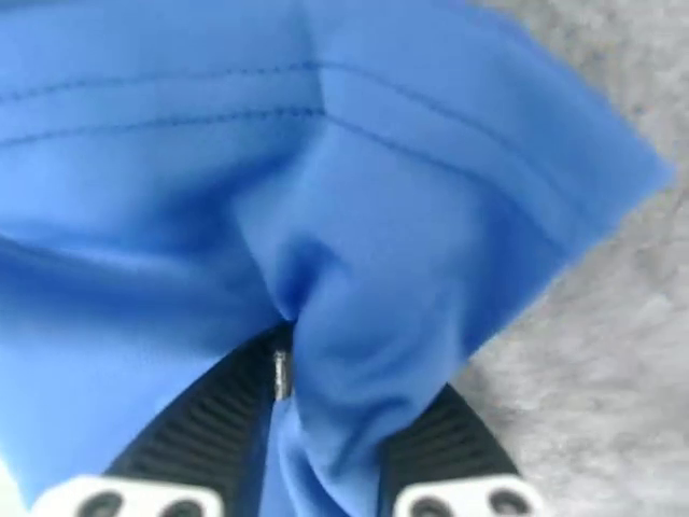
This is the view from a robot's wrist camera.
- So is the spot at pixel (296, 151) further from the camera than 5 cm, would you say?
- yes
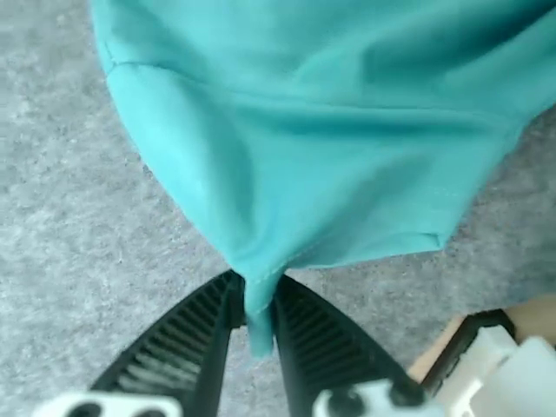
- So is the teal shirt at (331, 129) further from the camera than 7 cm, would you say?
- yes
